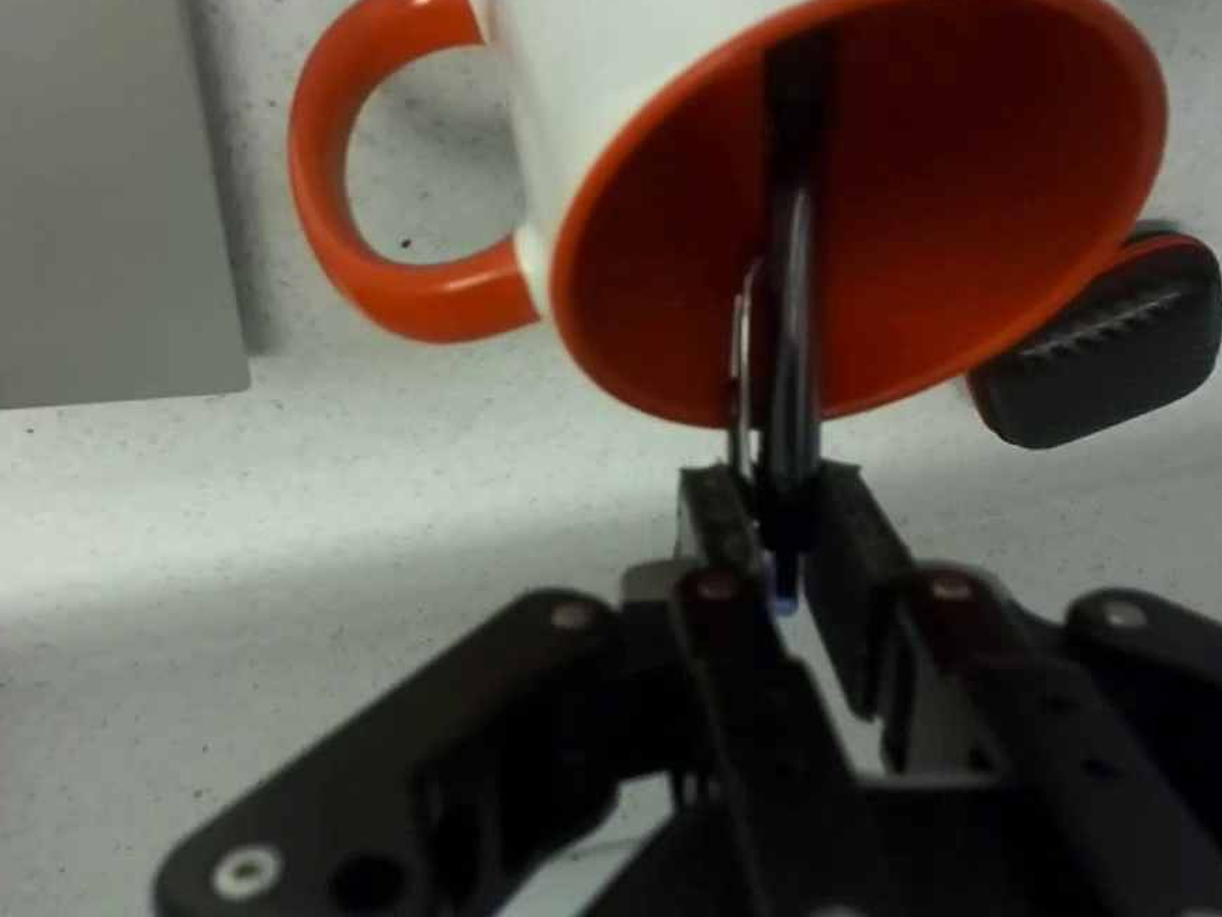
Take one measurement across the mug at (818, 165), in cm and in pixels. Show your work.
Real size ≈ 12.7 cm
Edge pixels: (290, 165), (1158, 165)
Size in pixels = 1158 − 290 = 868 px
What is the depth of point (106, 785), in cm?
37.3
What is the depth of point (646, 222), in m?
0.160
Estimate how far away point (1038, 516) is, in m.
0.424
